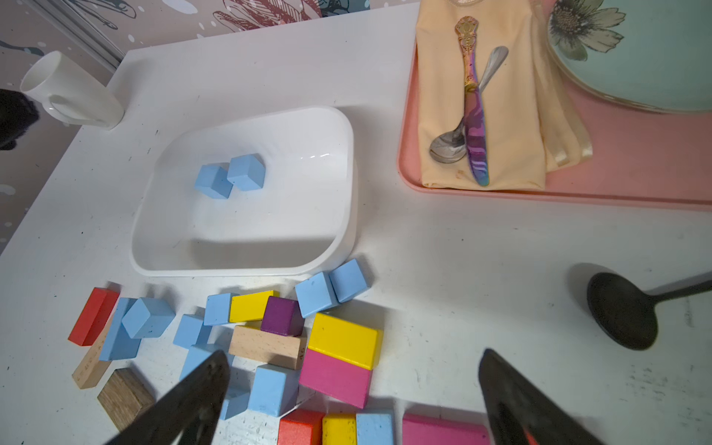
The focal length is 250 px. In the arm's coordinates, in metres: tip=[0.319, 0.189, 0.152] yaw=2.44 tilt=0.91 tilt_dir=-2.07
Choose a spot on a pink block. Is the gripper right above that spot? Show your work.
Pink block: pixel (335, 377)
Where the gripper would land: (395, 350)
Offset right in the picture ≈ -0.051 m
Offset up in the picture ≈ -0.019 m
Picture right, in the arm's axes = (cos(yaw), sin(yaw)) = (cos(2.44), sin(2.44)) = (-0.764, 0.645)
Picture up, in the arm's axes = (-sin(yaw), cos(yaw)) = (-0.645, -0.764)
Move = offset right · picture right + offset up · picture up = -0.051 · (-0.764, 0.645) + (-0.019) · (-0.645, -0.764) = (0.051, -0.018) m
Goal = tip + move = (0.319, 0.189) + (0.051, -0.018) = (0.370, 0.171) m
Length of the move = √(0.051² + (-0.018)²) = 0.054 m
Lined up (within 0.02 m)? 0.054 ≥ 0.02, so no
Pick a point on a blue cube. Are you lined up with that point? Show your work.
Blue cube: pixel (213, 184)
Where the gripper would land: (395, 350)
Offset right in the picture ≈ -0.210 m
Offset up in the picture ≈ 0.171 m
Picture right, in the arm's axes = (cos(yaw), sin(yaw)) = (cos(2.44), sin(2.44)) = (-0.764, 0.645)
Picture up, in the arm's axes = (-sin(yaw), cos(yaw)) = (-0.645, -0.764)
Move = offset right · picture right + offset up · picture up = -0.210 · (-0.764, 0.645) + 0.171 · (-0.645, -0.764) = (0.050, -0.266) m
Goal = tip + move = (0.319, 0.189) + (0.050, -0.266) = (0.369, -0.077) m
Length of the move = √(0.050² + (-0.266)²) = 0.271 m
Lined up (within 0.02 m)? 0.271 ≥ 0.02, so no
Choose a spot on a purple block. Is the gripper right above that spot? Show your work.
Purple block: pixel (283, 320)
Where the gripper would land: (395, 350)
Offset right in the picture ≈ -0.097 m
Offset up in the picture ≈ 0.023 m
Picture right, in the arm's axes = (cos(yaw), sin(yaw)) = (cos(2.44), sin(2.44)) = (-0.764, 0.645)
Picture up, in the arm's axes = (-sin(yaw), cos(yaw)) = (-0.645, -0.764)
Move = offset right · picture right + offset up · picture up = -0.097 · (-0.764, 0.645) + 0.023 · (-0.645, -0.764) = (0.059, -0.080) m
Goal = tip + move = (0.319, 0.189) + (0.059, -0.080) = (0.378, 0.109) m
Length of the move = √(0.059² + (-0.080)²) = 0.099 m
Lined up (within 0.02 m)? 0.099 ≥ 0.02, so no
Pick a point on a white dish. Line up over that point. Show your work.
White dish: pixel (283, 229)
Where the gripper would land: (395, 350)
Offset right in the picture ≈ -0.123 m
Offset up in the picture ≈ 0.118 m
Picture right, in the arm's axes = (cos(yaw), sin(yaw)) = (cos(2.44), sin(2.44)) = (-0.764, 0.645)
Picture up, in the arm's axes = (-sin(yaw), cos(yaw)) = (-0.645, -0.764)
Move = offset right · picture right + offset up · picture up = -0.123 · (-0.764, 0.645) + 0.118 · (-0.645, -0.764) = (0.018, -0.169) m
Goal = tip + move = (0.319, 0.189) + (0.018, -0.169) = (0.337, 0.020) m
Length of the move = √(0.018² + (-0.169)²) = 0.170 m
Already lined up (within 0.02 m)? 0.170 ≥ 0.02, so no
